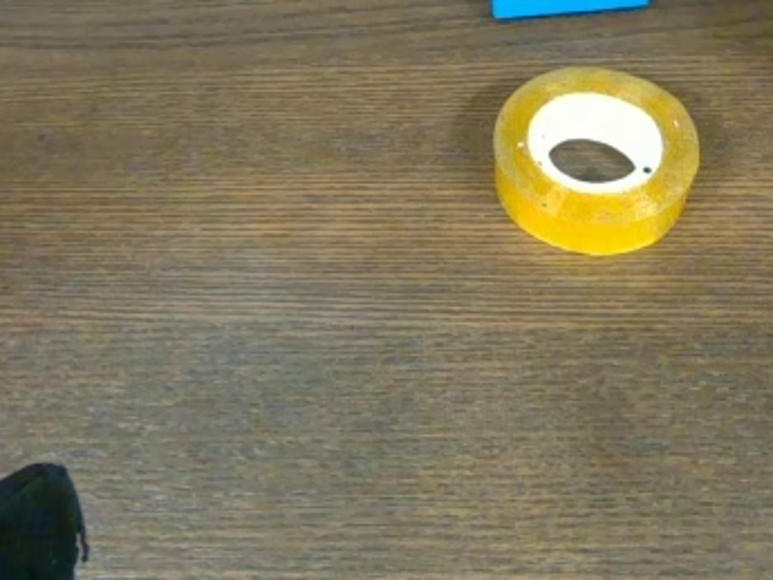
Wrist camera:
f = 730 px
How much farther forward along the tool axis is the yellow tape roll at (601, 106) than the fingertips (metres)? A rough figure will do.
~0.14 metres.

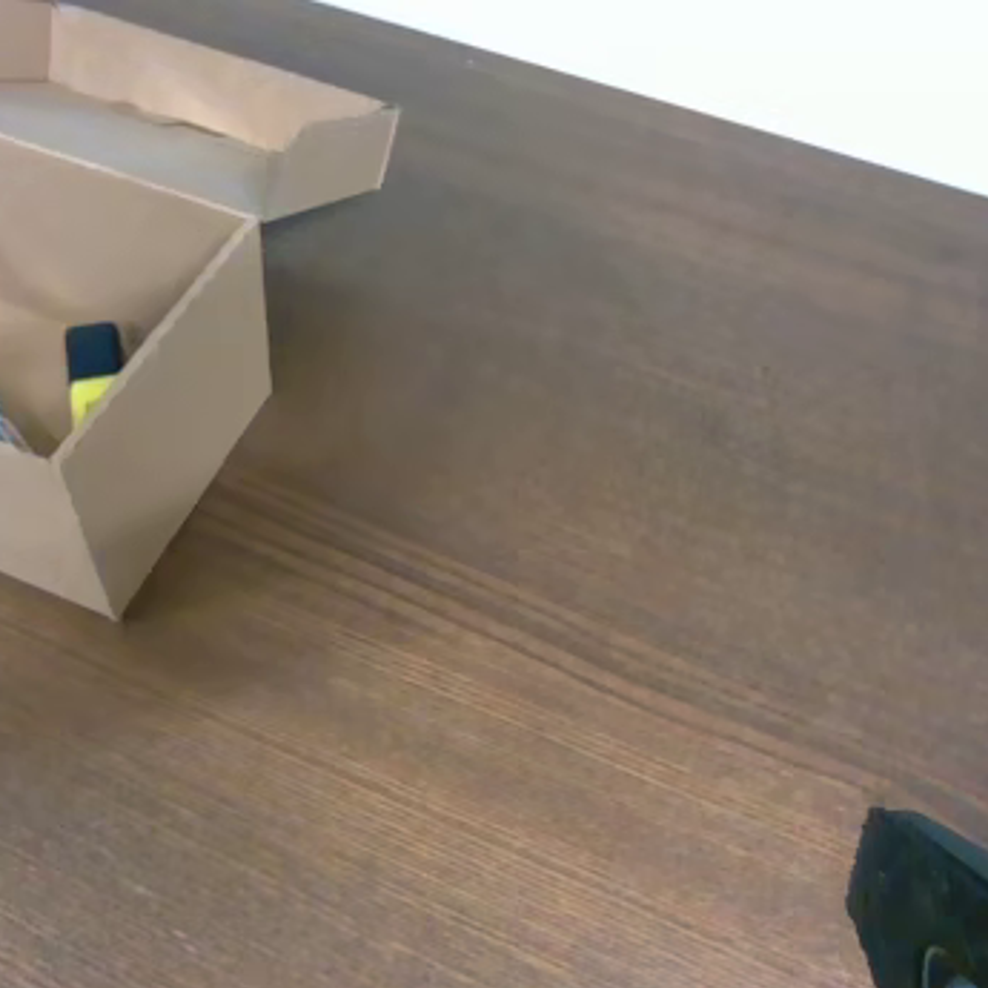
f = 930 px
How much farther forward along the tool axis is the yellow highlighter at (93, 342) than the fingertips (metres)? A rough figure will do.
~0.35 metres.

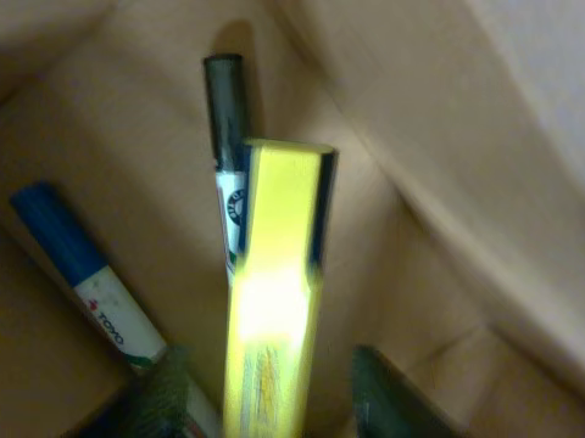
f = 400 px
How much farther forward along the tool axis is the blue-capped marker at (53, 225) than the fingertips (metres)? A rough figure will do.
~0.06 metres.

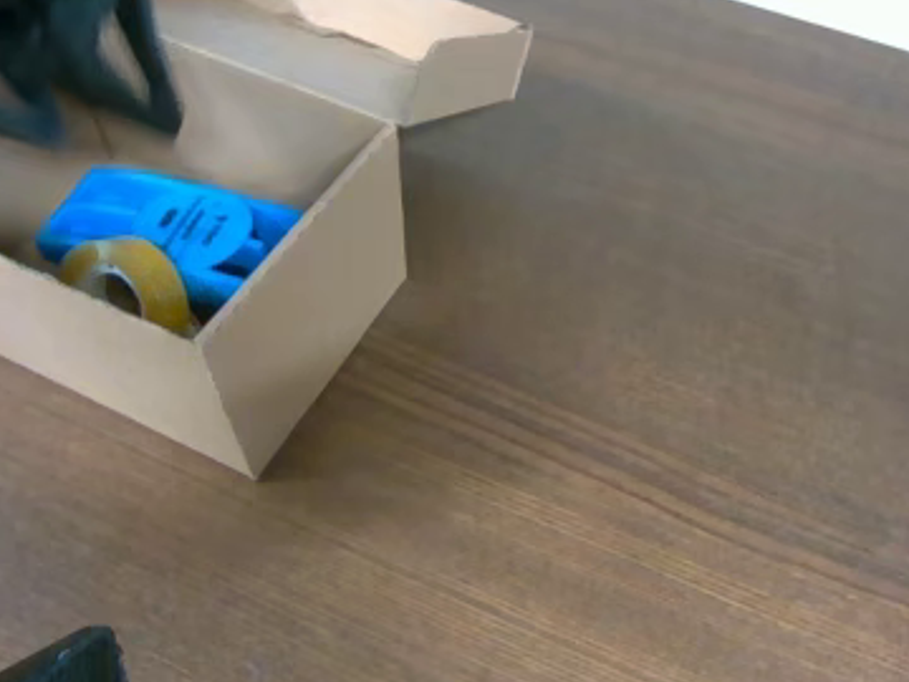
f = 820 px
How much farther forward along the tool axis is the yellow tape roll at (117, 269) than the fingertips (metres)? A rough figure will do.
~0.27 metres.

